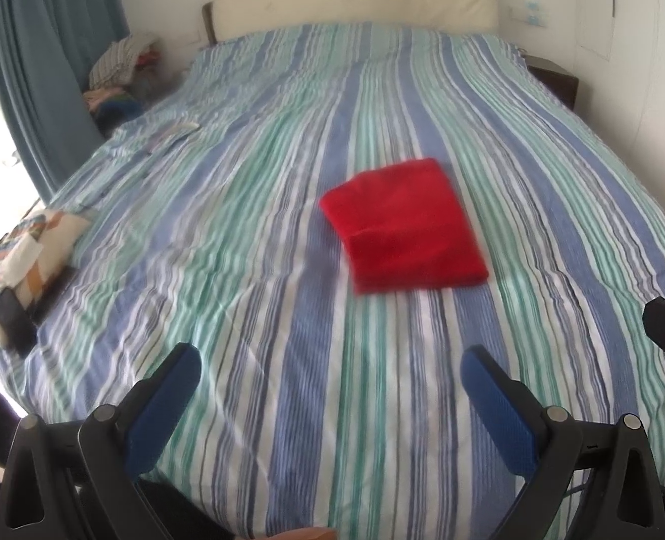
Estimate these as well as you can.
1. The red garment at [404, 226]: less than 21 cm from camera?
No.
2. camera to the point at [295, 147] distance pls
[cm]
Approx. 64.3 cm.
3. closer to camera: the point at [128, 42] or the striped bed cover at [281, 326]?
The striped bed cover at [281, 326].
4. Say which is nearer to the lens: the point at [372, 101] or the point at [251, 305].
The point at [251, 305].
